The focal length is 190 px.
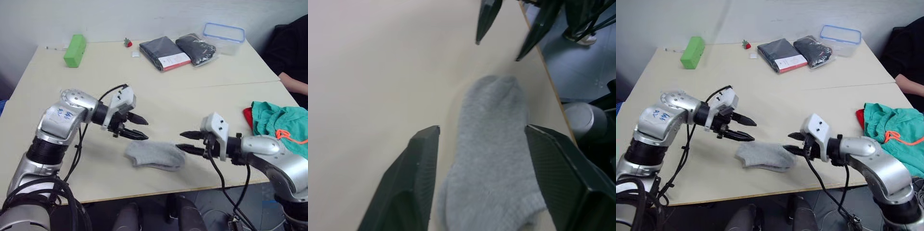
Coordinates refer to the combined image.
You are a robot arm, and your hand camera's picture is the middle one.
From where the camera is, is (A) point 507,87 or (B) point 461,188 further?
(A) point 507,87

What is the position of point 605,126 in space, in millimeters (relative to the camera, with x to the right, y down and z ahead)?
(285, 22, 371)

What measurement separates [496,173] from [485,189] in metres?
0.020

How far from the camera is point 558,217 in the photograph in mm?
68

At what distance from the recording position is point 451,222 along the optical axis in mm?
155

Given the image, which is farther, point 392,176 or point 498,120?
point 498,120

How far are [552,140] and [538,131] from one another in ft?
0.044

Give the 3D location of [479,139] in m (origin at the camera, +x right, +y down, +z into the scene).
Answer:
(0.018, 0.026, 0.202)

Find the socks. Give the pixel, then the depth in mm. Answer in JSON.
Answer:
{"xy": [495, 159], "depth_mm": 194}

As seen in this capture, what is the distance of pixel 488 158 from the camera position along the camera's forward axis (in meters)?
0.193

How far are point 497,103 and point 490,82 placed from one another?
3.3cm

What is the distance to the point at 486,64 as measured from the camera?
0.867 ft

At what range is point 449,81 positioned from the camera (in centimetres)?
23.8

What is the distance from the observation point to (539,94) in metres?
0.257

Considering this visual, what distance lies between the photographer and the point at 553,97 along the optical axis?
0.258 meters

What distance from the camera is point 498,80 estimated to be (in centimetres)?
25.4

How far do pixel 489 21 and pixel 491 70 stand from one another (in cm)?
9.7

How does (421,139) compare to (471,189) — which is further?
(471,189)
